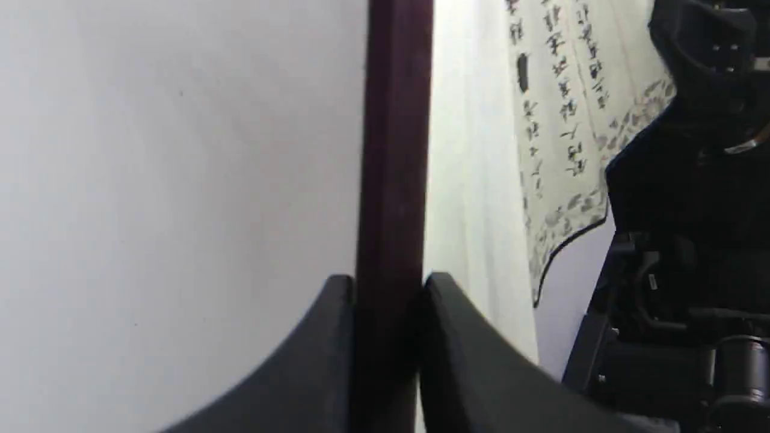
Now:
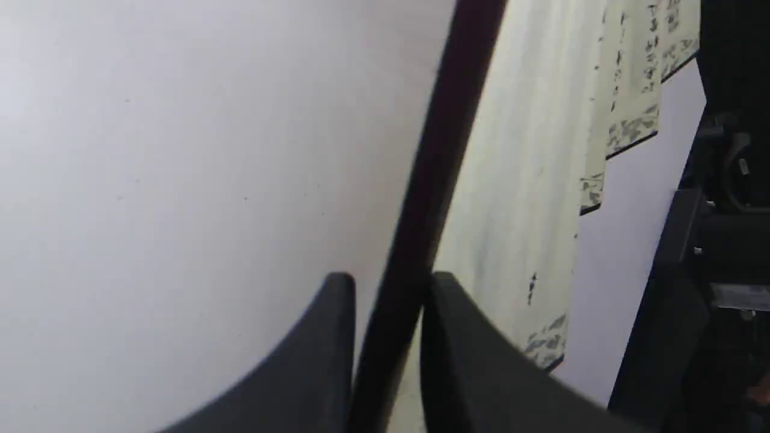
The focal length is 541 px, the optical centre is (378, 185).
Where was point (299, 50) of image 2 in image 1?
[211, 182]
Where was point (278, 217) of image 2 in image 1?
[163, 358]
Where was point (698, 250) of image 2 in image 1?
[602, 378]
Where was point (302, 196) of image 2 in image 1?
[194, 335]
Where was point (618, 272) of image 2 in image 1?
hidden
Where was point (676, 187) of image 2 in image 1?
[585, 311]
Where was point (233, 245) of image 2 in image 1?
[105, 392]
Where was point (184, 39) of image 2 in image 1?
[85, 171]
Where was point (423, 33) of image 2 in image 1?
[344, 165]
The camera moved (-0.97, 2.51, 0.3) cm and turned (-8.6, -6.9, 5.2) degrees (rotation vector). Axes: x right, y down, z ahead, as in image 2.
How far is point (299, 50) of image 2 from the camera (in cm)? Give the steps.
In image 1: (211, 182)
Lens distortion: small
Corrected for the turn = (211, 182) rotated by (8.6, 6.9, -5.2) degrees = (276, 113)
Shift in y = 113 - 50 = 63 px
Pixels from centre = 113 - 185 = -72 px
Depth = (focal length * move down - pixels from centre * move ahead) / shift = (541 * 2.51 - (-72) * 0.3) / 63 = (1357.91 - (-21.6)) / 63 = 1379.51 / 63 = 21.9 cm
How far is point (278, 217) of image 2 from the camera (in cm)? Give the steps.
In image 1: (163, 358)
Lens distortion: small
Corrected for the turn = (163, 358) rotated by (8.6, 6.9, -5.2) degrees = (253, 282)
Shift in y = 282 - 217 = 65 px
Pixels from centre = 282 - 185 = 97 px
Depth = (focal length * move down - pixels from centre * move ahead) / shift = (541 * 2.51 - 97 * 0.3) / 65 = (1357.91 - 29.1) / 65 = 1328.81 / 65 = 20.4 cm
